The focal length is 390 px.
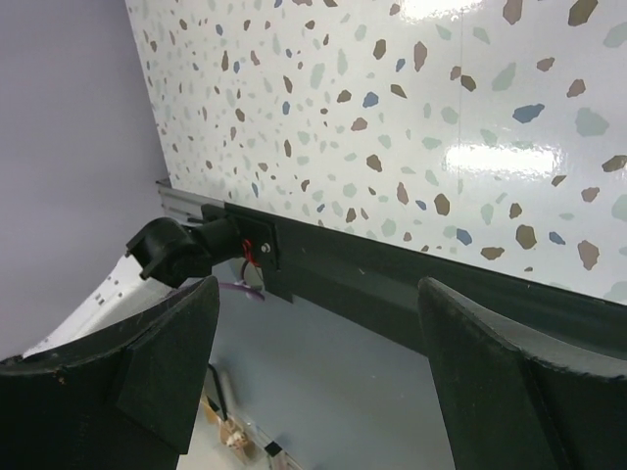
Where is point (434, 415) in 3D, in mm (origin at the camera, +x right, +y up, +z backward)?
(121, -187, -410)

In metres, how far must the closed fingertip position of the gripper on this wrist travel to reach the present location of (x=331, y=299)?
0.332

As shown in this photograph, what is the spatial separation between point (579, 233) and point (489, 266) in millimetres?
72

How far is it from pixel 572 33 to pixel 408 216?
0.179m

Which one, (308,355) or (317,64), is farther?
(308,355)

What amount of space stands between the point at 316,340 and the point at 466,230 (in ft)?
0.948

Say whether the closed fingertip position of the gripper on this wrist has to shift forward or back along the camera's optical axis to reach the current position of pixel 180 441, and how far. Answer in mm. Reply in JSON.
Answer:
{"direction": "back", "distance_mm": 41}

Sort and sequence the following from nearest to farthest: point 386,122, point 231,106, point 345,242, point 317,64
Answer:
1. point 386,122
2. point 317,64
3. point 345,242
4. point 231,106

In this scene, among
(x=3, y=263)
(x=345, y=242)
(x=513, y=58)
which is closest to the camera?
(x=513, y=58)

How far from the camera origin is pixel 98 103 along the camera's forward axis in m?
0.665

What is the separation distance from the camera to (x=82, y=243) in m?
0.706

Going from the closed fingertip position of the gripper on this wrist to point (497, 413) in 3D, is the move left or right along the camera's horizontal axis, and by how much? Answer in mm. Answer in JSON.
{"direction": "right", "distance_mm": 40}

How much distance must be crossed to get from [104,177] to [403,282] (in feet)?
1.966

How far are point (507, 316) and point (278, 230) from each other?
0.300 metres

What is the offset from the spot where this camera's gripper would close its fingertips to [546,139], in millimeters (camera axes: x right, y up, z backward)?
(150, 85, -103)

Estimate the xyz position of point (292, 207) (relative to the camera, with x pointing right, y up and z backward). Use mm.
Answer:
(-36, 42, -481)

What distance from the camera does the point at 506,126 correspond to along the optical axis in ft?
0.878

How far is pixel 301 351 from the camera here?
1.888 ft

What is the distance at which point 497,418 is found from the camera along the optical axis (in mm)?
83

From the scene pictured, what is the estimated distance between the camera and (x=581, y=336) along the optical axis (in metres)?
0.274

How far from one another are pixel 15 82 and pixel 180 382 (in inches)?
27.53

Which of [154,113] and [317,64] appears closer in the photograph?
[317,64]

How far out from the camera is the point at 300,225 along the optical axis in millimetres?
479

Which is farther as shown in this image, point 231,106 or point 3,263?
point 3,263

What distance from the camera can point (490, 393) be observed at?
3.43 inches

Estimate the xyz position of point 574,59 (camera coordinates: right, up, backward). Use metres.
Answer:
(0.151, 0.109, -0.227)

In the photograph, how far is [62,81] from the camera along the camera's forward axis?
2.041 feet
